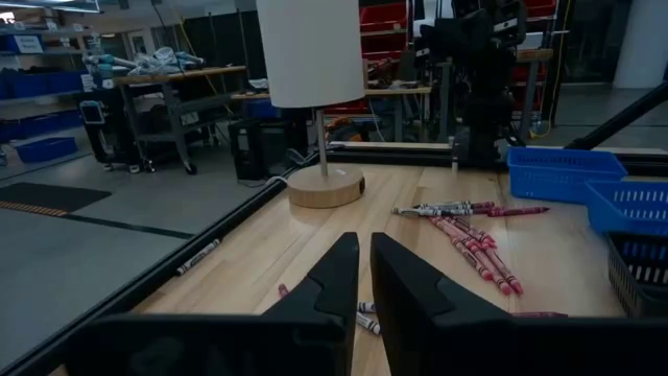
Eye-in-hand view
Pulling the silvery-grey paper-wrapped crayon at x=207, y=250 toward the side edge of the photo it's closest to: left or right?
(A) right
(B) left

(B) left

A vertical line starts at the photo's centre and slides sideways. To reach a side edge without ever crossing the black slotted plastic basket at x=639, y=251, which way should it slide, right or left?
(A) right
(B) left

(B) left

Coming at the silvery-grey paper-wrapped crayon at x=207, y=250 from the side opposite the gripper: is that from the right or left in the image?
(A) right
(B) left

(B) left

